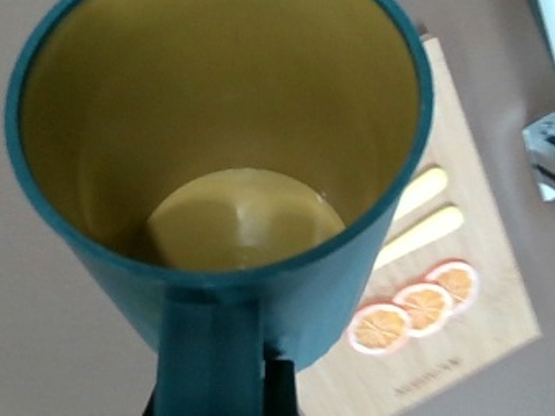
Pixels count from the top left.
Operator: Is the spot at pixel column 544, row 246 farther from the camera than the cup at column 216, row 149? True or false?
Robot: True.
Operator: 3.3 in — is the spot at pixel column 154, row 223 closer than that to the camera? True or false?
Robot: False.
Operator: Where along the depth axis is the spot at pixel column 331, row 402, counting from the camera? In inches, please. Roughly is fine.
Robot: The range from the camera to the spot at pixel column 331, row 402 is 24 in.
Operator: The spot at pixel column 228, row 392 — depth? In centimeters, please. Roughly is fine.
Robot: Seen from the camera, the spot at pixel column 228, row 392 lies at a depth of 11 cm.
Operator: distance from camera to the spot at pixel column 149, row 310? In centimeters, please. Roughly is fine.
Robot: The depth of the spot at pixel column 149, row 310 is 12 cm.
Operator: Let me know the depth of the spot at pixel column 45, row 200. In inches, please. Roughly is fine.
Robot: The spot at pixel column 45, row 200 is at a depth of 4 in.
